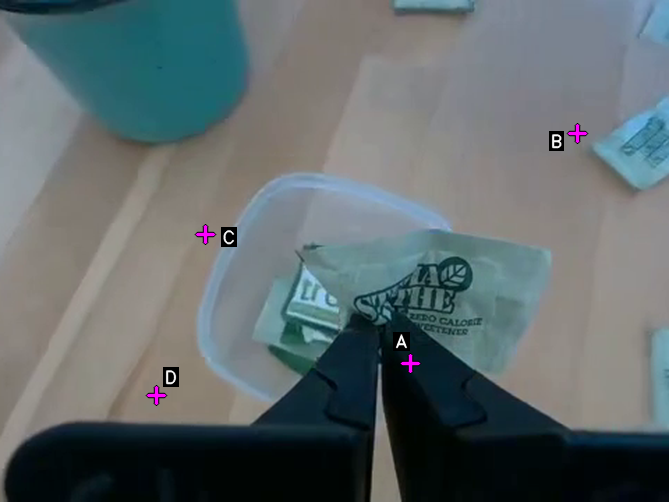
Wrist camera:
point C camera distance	8.8 inches
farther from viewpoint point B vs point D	point B
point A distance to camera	3.1 inches
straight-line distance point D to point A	6.1 inches
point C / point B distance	7.9 inches
